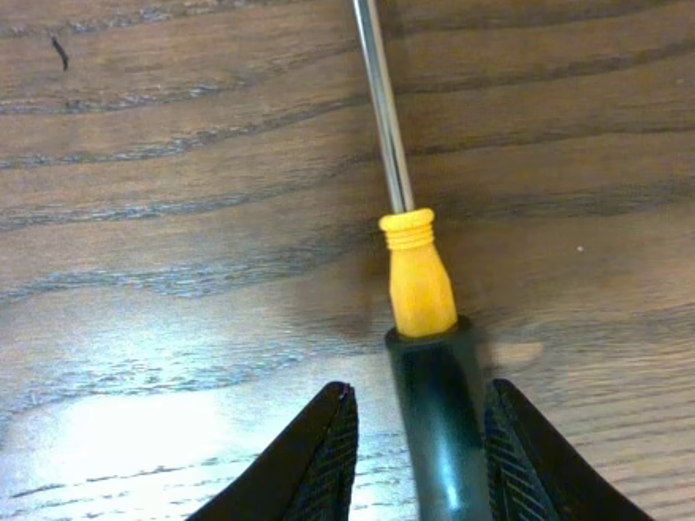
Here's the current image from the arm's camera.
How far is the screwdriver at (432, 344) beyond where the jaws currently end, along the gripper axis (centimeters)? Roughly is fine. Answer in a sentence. Moving straight along its axis, the tool tip reaches the level of the screwdriver at (432, 344) after 1 centimeter.
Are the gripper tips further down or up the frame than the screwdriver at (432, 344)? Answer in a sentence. In the frame, the gripper tips appear further down.
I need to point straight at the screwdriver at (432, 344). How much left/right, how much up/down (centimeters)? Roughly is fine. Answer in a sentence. Before approaching the screwdriver at (432, 344), the arm must first move 0 centimeters to the right and 1 centimeter up.
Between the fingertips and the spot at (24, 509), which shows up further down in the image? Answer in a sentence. In the image, the spot at (24, 509) appears further down.
